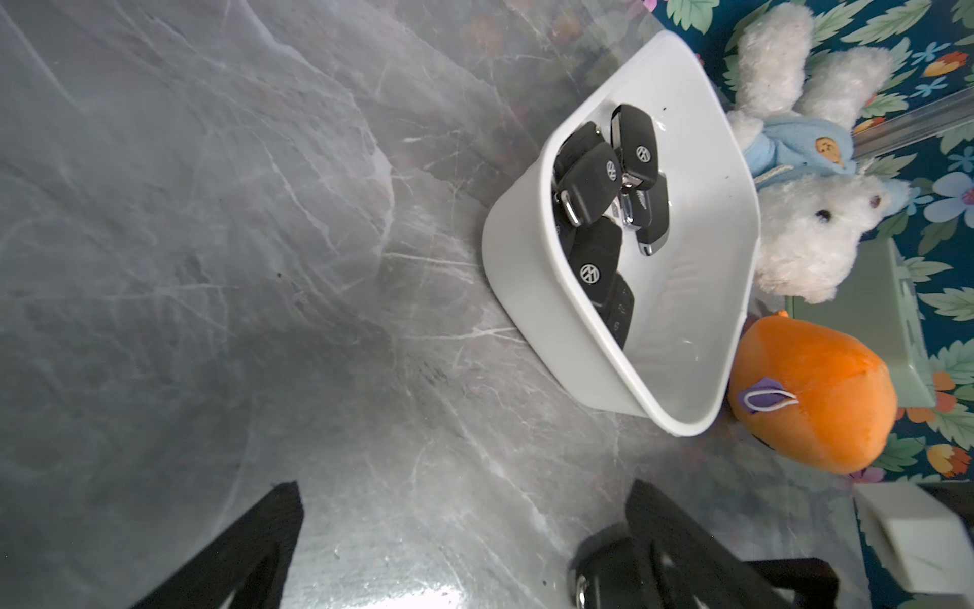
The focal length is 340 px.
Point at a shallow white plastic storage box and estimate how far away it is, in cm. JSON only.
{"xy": [654, 77], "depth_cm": 25.1}
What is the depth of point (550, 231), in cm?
13.7
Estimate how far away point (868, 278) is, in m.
0.43
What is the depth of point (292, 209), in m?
0.15
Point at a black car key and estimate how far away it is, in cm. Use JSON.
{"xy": [634, 136], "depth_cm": 25.1}
